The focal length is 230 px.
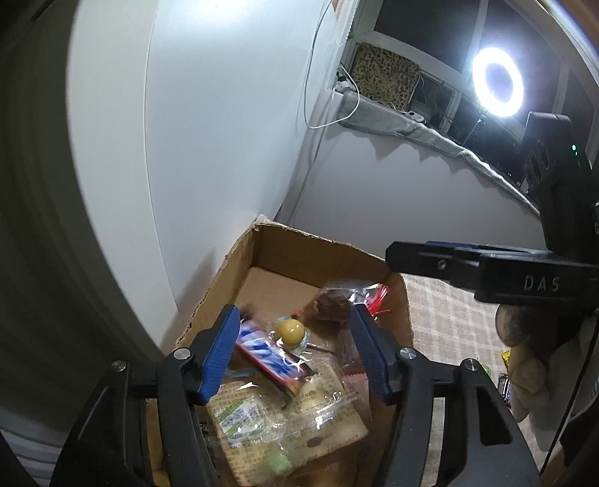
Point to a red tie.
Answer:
(377,300)

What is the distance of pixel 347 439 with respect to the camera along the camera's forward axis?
0.12 meters

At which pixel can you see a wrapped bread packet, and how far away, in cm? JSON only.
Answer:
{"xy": [262, 412], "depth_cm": 12.3}

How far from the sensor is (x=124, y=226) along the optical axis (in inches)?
2.91

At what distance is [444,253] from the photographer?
0.10 m

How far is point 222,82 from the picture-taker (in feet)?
0.37

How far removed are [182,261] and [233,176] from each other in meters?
0.10

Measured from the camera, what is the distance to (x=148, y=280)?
0.337 feet

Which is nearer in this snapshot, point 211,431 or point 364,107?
point 211,431

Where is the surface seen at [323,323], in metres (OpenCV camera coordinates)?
(0.029, 0.077, 0.226)

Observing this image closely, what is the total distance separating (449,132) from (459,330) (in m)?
1.32

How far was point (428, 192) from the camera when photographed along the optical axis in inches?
25.14

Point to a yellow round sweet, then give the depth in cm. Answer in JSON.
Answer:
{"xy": [290, 329], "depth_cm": 19.6}

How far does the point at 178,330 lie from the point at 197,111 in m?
0.16

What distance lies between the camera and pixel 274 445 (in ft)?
0.35

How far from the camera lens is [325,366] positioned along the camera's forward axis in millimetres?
163

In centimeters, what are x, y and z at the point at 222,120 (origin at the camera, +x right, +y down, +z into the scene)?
(-5.2, -9.1, 13.9)

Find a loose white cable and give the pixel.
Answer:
(324, 126)

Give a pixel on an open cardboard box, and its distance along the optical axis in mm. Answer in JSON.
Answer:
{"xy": [300, 236], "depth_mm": 234}

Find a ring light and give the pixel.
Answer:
(498, 82)

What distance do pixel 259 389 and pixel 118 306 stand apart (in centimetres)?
10.5

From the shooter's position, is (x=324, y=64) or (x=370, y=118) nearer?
(x=324, y=64)

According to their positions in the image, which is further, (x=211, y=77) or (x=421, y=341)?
(x=421, y=341)
